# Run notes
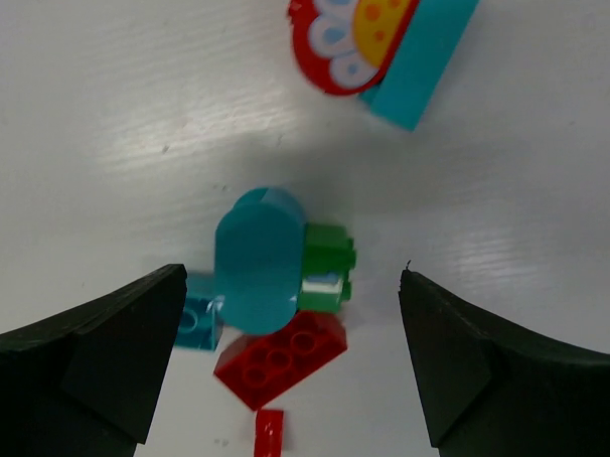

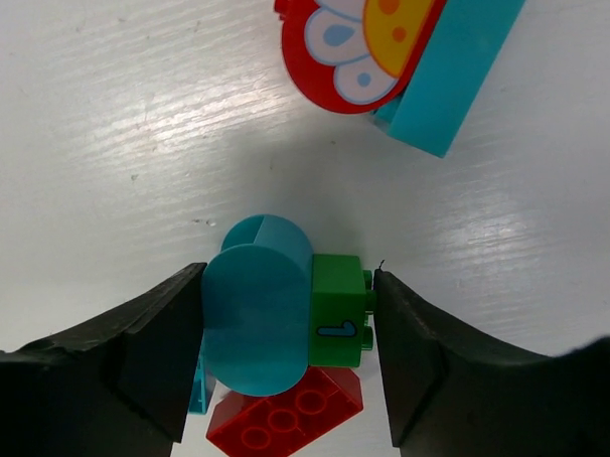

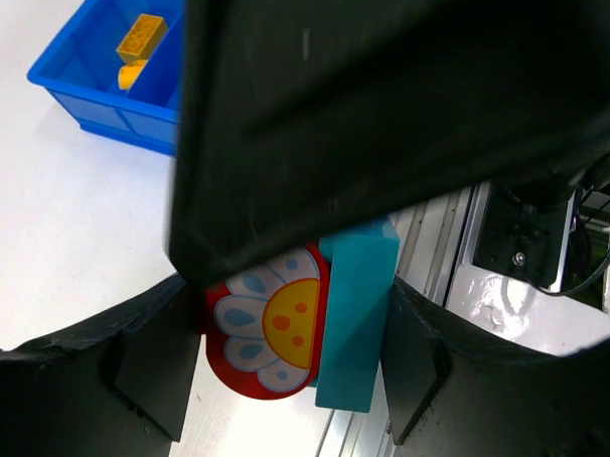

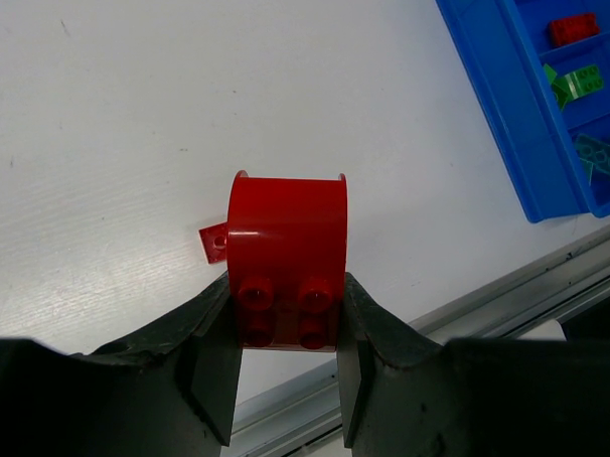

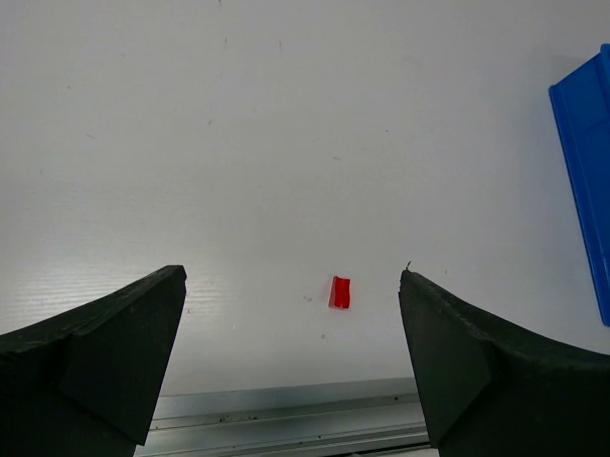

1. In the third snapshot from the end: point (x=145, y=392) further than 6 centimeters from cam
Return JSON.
{"value": true}
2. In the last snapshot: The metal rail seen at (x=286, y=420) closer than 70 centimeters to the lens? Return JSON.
{"value": true}
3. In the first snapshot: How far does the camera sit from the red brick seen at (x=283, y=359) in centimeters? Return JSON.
{"value_cm": 19.8}
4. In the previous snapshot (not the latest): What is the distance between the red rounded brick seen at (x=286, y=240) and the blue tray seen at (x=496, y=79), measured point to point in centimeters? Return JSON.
{"value_cm": 41.1}
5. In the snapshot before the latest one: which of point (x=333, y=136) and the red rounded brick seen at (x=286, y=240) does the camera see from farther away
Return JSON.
{"value": "point (x=333, y=136)"}
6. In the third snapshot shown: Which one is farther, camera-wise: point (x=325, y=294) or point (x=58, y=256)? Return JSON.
{"value": "point (x=58, y=256)"}
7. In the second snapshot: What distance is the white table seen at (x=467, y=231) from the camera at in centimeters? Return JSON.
{"value_cm": 15.9}
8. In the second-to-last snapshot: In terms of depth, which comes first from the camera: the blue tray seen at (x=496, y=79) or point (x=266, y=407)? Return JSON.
{"value": "point (x=266, y=407)"}
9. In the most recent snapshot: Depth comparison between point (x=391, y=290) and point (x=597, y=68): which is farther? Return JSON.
{"value": "point (x=597, y=68)"}
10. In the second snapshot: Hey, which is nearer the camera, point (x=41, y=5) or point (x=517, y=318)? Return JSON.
{"value": "point (x=41, y=5)"}
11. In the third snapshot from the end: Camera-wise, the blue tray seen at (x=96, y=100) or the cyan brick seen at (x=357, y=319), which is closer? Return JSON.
{"value": "cyan brick"}
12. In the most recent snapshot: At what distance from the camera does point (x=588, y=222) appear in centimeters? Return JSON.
{"value_cm": 49.9}
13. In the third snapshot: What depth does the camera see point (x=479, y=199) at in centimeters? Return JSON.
{"value_cm": 38.9}
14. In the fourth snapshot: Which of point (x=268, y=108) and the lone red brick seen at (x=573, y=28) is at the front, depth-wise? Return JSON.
{"value": "point (x=268, y=108)"}
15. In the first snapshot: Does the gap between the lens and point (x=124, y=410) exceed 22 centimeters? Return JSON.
{"value": false}
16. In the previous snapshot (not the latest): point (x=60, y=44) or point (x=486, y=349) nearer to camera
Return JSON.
{"value": "point (x=486, y=349)"}
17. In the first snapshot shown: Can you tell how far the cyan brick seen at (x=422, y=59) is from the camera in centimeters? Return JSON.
{"value_cm": 14.5}
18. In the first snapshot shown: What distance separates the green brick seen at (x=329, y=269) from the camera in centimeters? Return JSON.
{"value_cm": 17.1}
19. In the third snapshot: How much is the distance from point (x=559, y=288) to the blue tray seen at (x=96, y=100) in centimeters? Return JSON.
{"value_cm": 45.3}
